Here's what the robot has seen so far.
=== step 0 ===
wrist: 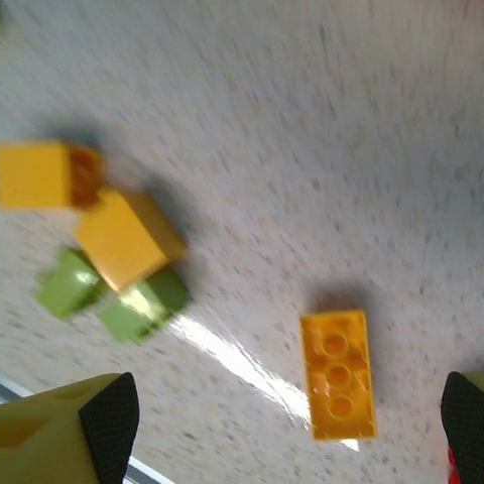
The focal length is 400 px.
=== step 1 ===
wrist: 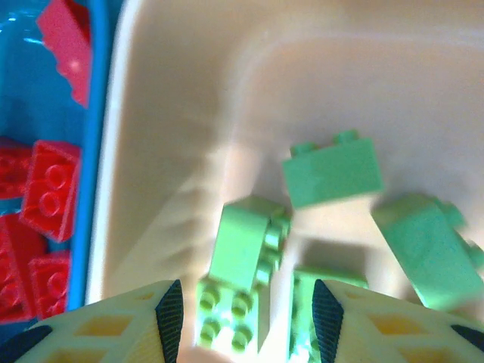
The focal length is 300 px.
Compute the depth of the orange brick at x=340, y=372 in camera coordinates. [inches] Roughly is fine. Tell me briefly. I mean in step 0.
The camera is 7 inches from the orange brick at x=340, y=372.
